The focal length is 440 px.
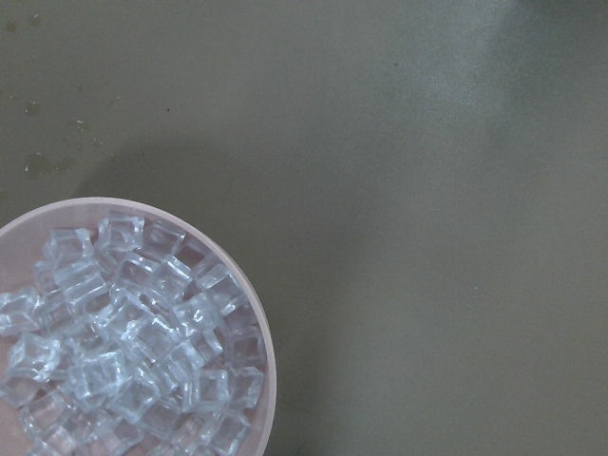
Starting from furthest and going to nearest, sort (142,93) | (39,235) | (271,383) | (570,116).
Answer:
(142,93) → (570,116) → (39,235) → (271,383)

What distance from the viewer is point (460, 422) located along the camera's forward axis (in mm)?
319

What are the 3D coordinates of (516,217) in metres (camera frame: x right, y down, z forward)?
(0.151, -0.007, 0.315)

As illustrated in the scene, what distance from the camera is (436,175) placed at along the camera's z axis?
12.58 inches

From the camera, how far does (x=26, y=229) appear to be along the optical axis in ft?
0.837

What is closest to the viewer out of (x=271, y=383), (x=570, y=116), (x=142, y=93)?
(x=271, y=383)

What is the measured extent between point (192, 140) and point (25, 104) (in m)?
0.140

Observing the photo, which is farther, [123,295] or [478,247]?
[478,247]

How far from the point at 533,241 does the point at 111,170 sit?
1.048ft

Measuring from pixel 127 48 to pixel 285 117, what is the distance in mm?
135

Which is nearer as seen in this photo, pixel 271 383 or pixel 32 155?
pixel 271 383

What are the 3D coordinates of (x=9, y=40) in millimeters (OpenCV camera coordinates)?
(-236, -149, 349)

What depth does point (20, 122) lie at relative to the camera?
348 mm

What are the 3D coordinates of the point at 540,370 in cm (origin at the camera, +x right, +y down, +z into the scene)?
(16.8, 10.3, 31.4)

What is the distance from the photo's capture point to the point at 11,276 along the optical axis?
0.917ft

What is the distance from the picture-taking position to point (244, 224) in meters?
0.332

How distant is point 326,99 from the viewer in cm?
32.6

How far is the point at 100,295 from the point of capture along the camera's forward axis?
0.281 metres

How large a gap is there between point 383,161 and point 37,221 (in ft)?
0.748

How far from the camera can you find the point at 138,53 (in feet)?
1.113

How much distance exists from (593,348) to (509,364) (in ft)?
0.194

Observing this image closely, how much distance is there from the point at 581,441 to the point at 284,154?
298 mm

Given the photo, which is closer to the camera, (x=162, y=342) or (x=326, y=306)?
(x=162, y=342)
